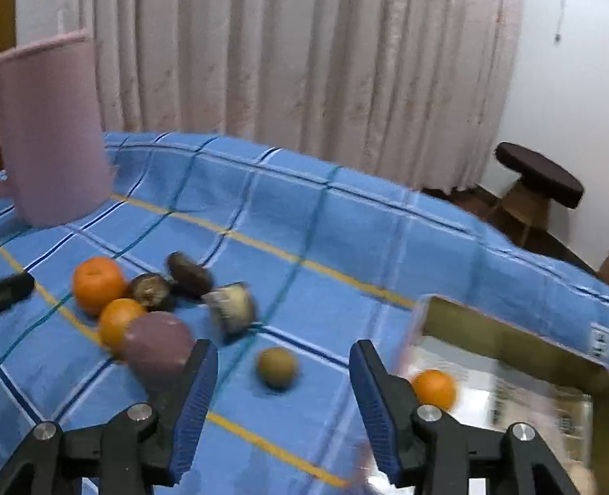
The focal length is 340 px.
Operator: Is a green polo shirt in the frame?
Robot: No.
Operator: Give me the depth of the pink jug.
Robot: The z-distance from the camera to the pink jug is 253 millimeters.
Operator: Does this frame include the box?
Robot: Yes.
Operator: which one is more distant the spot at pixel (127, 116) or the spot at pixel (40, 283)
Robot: When the spot at pixel (127, 116) and the spot at pixel (40, 283) are compared by camera distance, the farther is the spot at pixel (127, 116).
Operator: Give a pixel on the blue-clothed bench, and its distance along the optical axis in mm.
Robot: (332, 224), 301 millimeters
